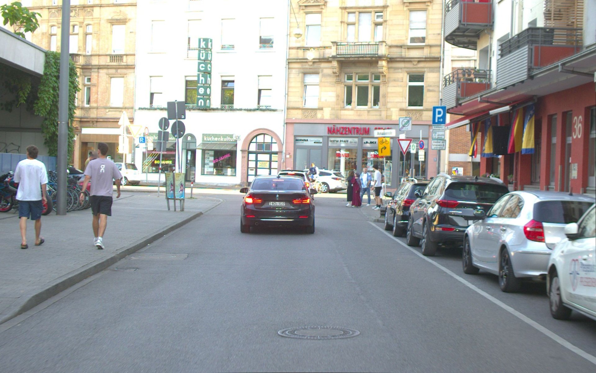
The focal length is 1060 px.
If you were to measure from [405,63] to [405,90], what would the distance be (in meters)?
1.73

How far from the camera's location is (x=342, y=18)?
69925 mm

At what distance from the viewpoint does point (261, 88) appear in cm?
7234

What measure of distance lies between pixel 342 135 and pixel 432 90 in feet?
27.9

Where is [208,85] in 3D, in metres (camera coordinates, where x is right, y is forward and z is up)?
(-6.08, 73.89, 6.70)

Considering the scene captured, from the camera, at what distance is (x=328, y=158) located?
70.7m

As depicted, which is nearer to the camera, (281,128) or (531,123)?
(531,123)

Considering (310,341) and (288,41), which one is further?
(288,41)

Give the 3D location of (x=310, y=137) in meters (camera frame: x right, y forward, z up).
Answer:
(0.99, 71.00, 3.00)

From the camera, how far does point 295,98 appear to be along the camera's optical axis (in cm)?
7126

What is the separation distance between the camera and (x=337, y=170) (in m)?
65.9

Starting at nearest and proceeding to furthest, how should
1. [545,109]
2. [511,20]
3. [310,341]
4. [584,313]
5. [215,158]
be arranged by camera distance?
[310,341] < [584,313] < [545,109] < [511,20] < [215,158]

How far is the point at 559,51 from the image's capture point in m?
27.1

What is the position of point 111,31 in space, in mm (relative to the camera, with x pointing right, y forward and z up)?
(-13404, 77137, 10907)

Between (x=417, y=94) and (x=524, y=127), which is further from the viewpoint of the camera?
(x=417, y=94)

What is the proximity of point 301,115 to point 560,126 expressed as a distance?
135ft

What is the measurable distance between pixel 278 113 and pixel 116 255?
54003 millimetres

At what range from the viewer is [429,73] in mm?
67914

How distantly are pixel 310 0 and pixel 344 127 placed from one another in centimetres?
876

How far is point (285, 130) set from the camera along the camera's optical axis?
71681 millimetres

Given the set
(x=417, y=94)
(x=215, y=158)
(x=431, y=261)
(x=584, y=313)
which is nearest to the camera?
(x=584, y=313)

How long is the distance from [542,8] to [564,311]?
22.9 metres

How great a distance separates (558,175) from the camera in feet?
101
